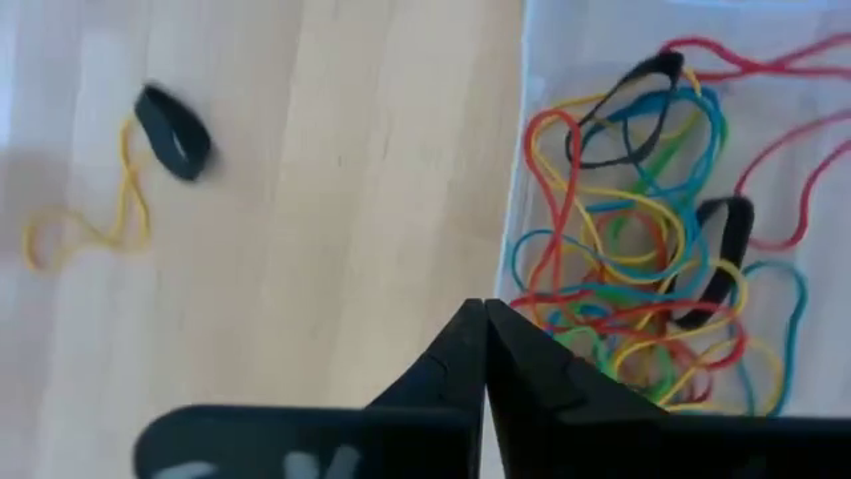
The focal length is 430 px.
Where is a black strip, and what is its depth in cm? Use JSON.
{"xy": [176, 132], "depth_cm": 22.6}
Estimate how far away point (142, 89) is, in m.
0.23
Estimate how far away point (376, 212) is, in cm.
22.2
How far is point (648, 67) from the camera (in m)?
0.17
